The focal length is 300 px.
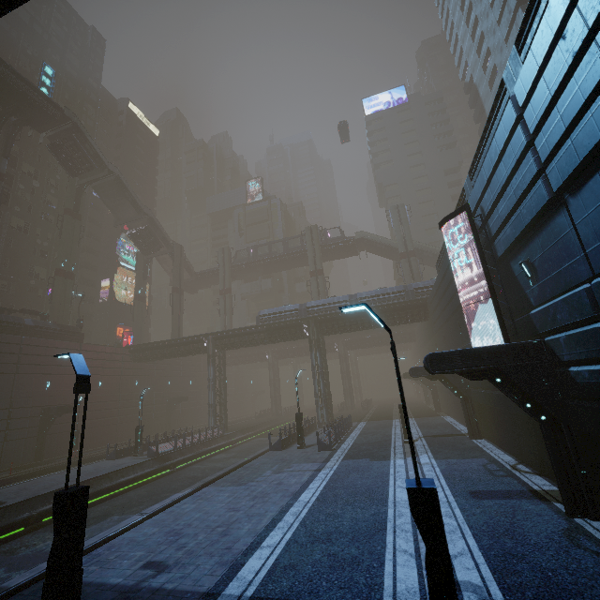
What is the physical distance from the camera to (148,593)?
6.95 meters

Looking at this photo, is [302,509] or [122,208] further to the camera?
[122,208]

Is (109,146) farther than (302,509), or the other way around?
(109,146)

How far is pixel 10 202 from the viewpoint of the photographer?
40.9 m

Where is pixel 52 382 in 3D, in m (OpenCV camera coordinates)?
(-26.35, 8.72, 31.88)

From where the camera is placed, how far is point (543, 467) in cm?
1173

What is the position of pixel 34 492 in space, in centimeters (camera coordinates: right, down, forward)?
(-1532, 1111, 1730)

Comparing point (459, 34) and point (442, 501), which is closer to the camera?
point (442, 501)

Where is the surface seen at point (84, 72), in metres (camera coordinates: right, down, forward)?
(-39.56, -41.80, 55.16)

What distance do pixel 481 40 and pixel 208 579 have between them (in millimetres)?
60311

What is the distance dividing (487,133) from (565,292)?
6932 millimetres

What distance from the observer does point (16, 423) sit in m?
28.1

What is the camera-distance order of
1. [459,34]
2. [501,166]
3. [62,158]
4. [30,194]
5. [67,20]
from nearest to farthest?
[501,166] < [62,158] < [30,194] < [459,34] < [67,20]

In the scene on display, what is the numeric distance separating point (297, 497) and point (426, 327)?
29.1m

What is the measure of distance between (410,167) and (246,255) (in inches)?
1572

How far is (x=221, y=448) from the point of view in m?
30.8

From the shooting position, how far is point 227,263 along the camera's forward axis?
5331 centimetres

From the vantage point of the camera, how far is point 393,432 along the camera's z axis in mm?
25078

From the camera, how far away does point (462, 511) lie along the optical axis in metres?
9.49

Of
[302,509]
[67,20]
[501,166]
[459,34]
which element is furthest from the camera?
[67,20]

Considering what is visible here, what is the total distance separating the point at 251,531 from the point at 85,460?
25386mm

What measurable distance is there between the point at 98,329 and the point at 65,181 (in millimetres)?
24720

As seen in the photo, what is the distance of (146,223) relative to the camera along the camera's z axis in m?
48.5
